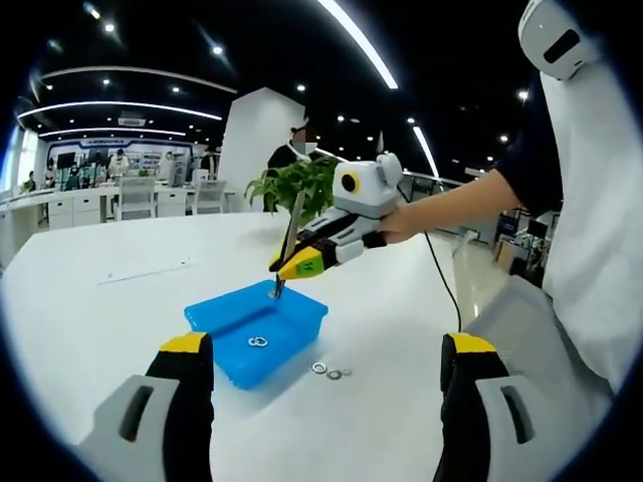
The container at (222,320) is how far from the camera?
about 266 mm

Give me the direct distance from the table washers at (332,374) to the container at (222,320).
about 169 mm

The table washers at (332,374) is less than 140 mm from camera, true? True or false?
false

